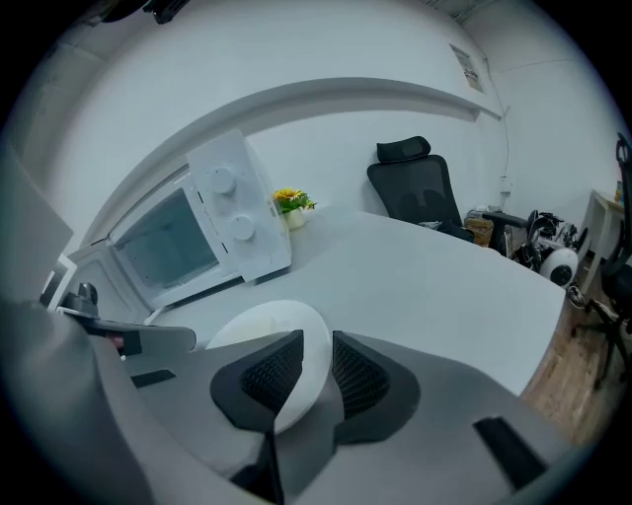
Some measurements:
Question: Let me know the depth of the plate at (259, 330).
Answer: 153 millimetres.

Question: how far between point (396, 312) and point (439, 252)
Answer: 133 millimetres.

Question: What's the depth to point (228, 233)?
Answer: 219 millimetres.

